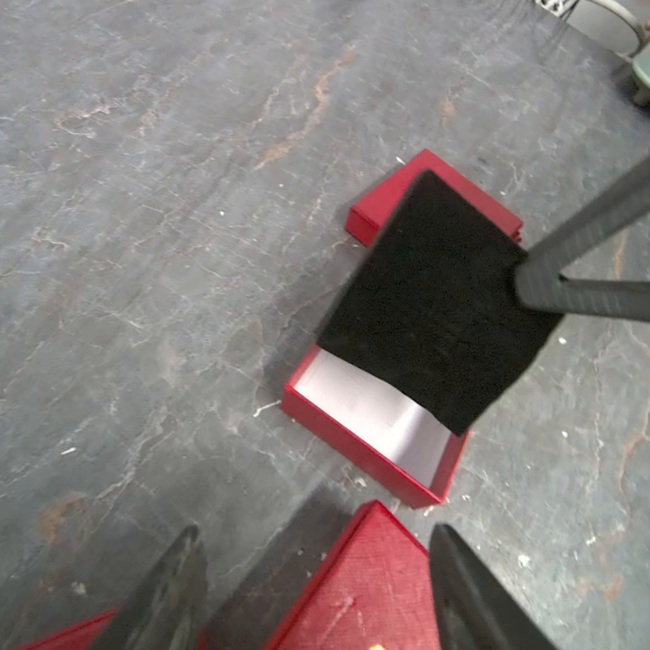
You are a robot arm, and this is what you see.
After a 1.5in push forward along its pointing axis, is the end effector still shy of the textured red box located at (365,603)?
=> no
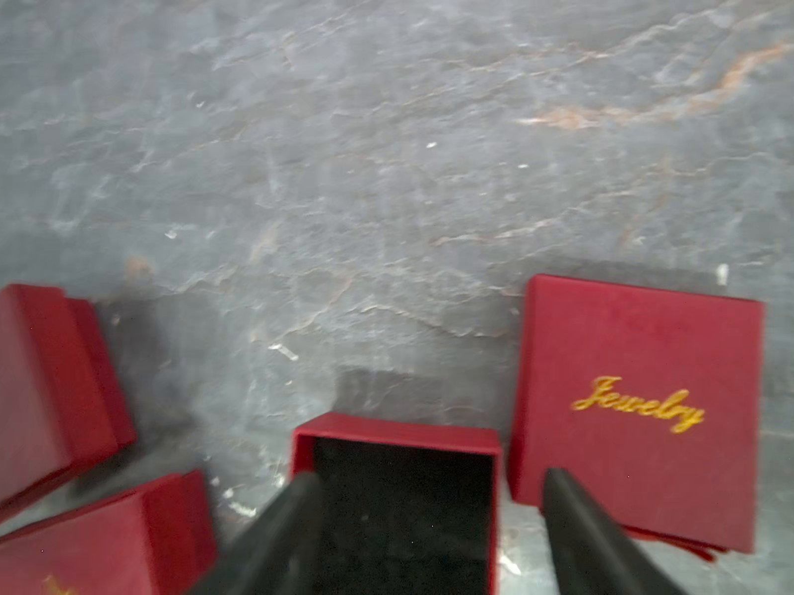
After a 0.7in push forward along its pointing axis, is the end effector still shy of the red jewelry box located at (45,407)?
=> yes
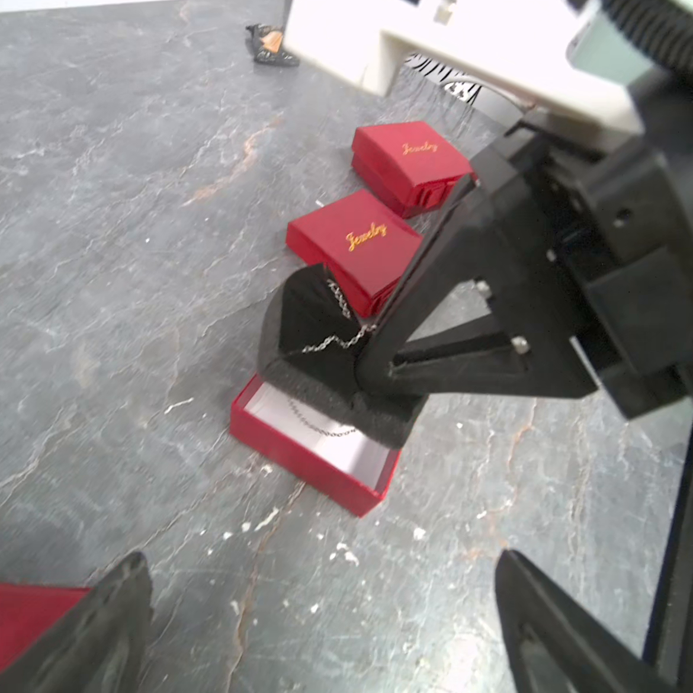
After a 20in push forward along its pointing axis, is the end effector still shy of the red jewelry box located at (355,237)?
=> no
